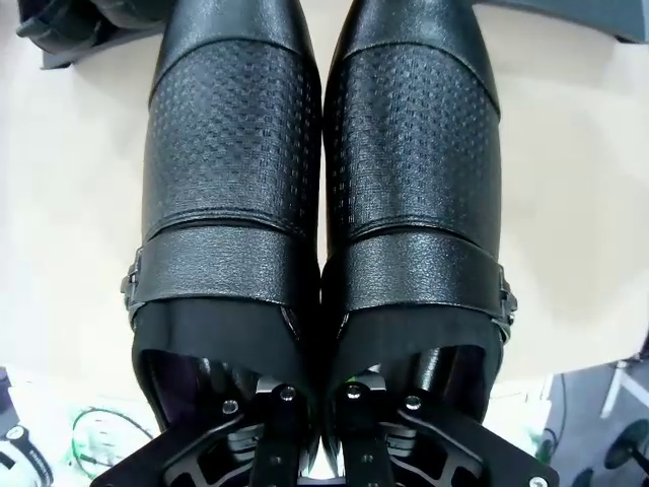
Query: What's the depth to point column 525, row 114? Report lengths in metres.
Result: 0.317
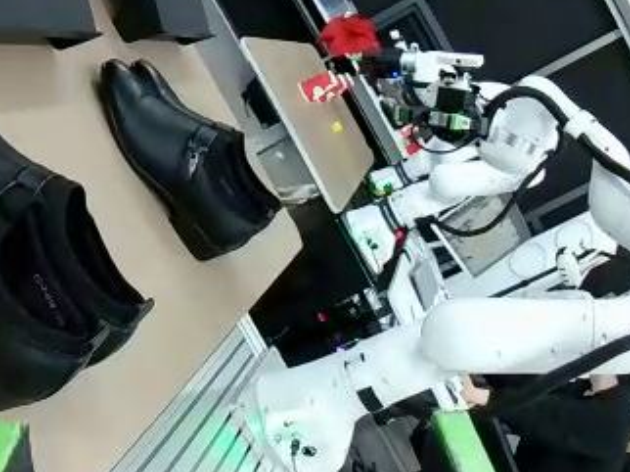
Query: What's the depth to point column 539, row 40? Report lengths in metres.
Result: 4.309
